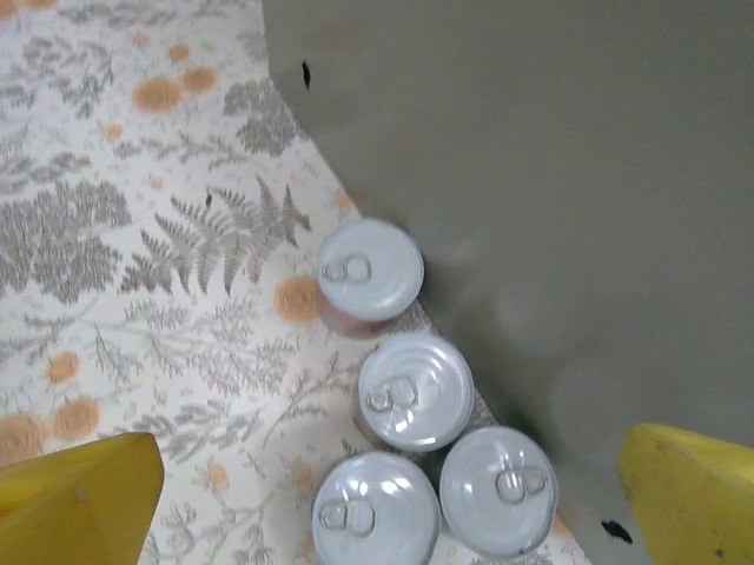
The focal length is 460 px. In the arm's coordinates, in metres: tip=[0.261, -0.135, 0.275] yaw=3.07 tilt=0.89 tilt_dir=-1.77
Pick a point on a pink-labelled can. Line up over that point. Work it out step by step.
Pink-labelled can: pixel (370, 271)
Where the gripper would land: (339, 476)
Error right in the image ≈ 0.018 m
Error up in the image ≈ 0.132 m
Image right, in the arm's axes = (cos(yaw), sin(yaw)) = (cos(3.07), sin(3.07)) = (-0.997, 0.072)
Image up, in the arm's axes = (-sin(yaw), cos(yaw)) = (-0.072, -0.997)
Move = error right × image right + error up × image up = 0.018 × (-0.997, 0.072) + 0.132 × (-0.072, -0.997) = (-0.027, -0.130) m
Goal = tip + move = (0.261, -0.135) + (-0.027, -0.130) = (0.234, -0.265) m
Length of the move = √((-0.027)² + (-0.130)²) = 0.133 m
Lined up already (within 0.02 m)? 0.133 ≥ 0.02, so no
